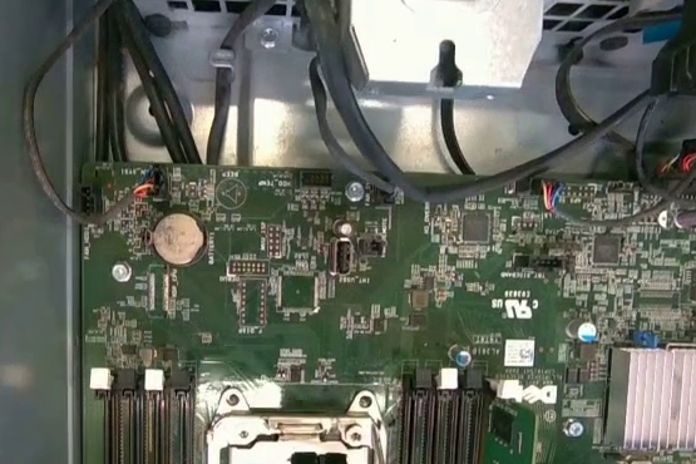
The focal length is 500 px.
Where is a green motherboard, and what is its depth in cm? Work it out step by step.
Pixel: (301, 289)
Edge pixels: (83, 359), (610, 356)
Span in the image = √((610 - 83)² + (359 - 356)²) = 527 px
True span ≈ 22.5 cm
Distance = focal length × true span / span in the image = 500 × 22.5 / 527 = 21.3 cm
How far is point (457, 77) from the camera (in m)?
0.123
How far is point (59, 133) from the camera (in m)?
0.181
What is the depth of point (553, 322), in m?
0.213
